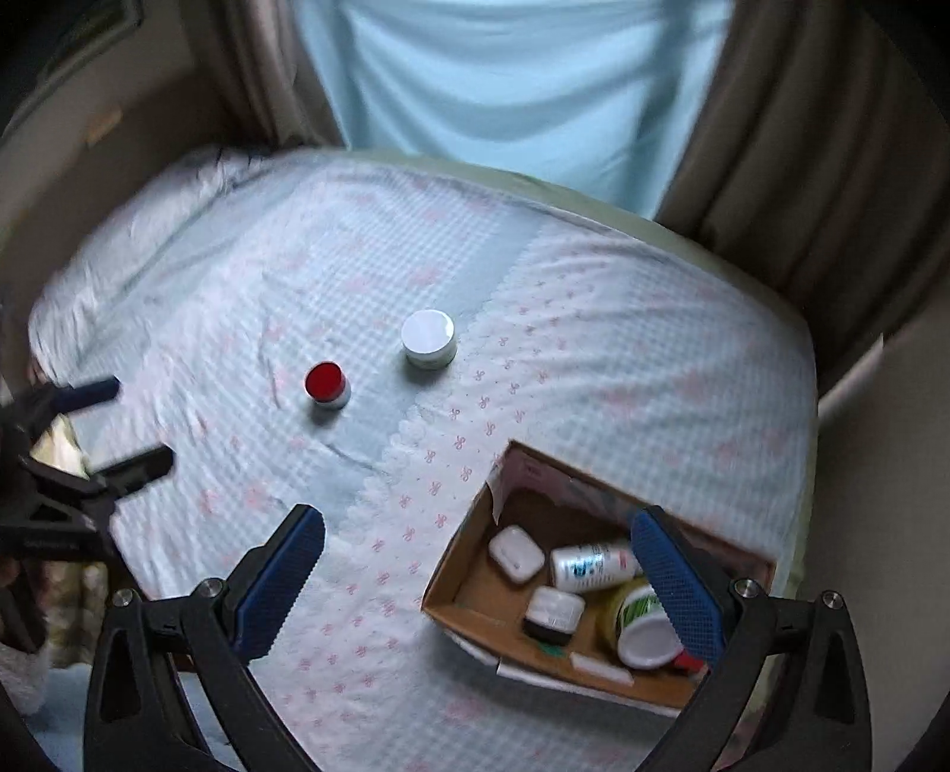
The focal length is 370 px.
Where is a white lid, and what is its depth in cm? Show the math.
Position in the image: (429, 339)
Opposite edges: (423, 309), (435, 370)
Apparent span = √((435 − 423)² + (370 − 309)²) = 62 px
Actual span ≈ 8.2 cm
Depth = focal length × actual span / apparent span = 370 × 8.2 / 62 = 48.9 cm
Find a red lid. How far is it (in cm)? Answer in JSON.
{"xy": [325, 385], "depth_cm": 43.0}
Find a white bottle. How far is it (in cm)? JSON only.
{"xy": [591, 568], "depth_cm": 31.4}
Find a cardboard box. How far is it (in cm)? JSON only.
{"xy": [469, 600], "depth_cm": 34.5}
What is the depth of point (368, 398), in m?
0.459
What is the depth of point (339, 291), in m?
0.537
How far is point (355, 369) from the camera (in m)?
0.478
